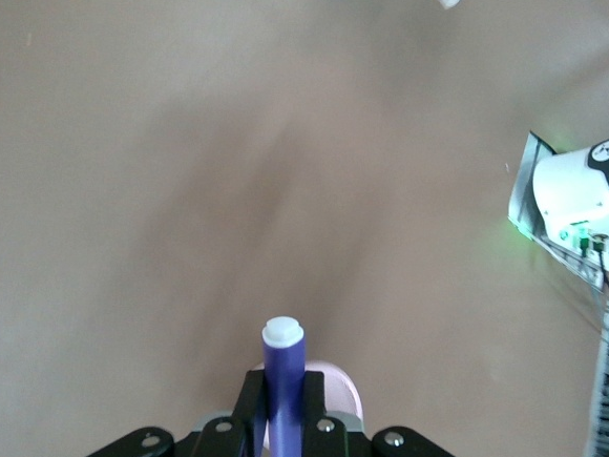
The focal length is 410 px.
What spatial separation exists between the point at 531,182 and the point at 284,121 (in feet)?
1.436

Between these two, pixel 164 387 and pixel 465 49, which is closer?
pixel 164 387

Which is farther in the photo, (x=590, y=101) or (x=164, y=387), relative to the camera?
(x=590, y=101)

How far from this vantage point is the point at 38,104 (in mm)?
392

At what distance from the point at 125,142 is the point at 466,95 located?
517 millimetres

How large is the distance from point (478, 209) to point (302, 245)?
0.296 metres

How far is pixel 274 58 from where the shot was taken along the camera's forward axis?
516 millimetres

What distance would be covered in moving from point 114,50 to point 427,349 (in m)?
0.499

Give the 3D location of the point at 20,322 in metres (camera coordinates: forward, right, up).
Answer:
(0.346, -0.243, -0.080)

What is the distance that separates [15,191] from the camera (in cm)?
36.7

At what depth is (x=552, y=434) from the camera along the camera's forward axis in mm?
565

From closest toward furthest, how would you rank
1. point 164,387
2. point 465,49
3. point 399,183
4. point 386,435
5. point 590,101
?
point 386,435, point 164,387, point 399,183, point 465,49, point 590,101

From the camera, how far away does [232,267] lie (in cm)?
43.2

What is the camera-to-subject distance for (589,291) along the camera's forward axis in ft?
2.198

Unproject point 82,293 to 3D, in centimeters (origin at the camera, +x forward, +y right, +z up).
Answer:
(37.0, -20.3, -6.0)

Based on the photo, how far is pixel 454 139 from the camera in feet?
2.025

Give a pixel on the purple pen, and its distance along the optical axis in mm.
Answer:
[284, 389], 149 mm

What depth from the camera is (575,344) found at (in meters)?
0.627
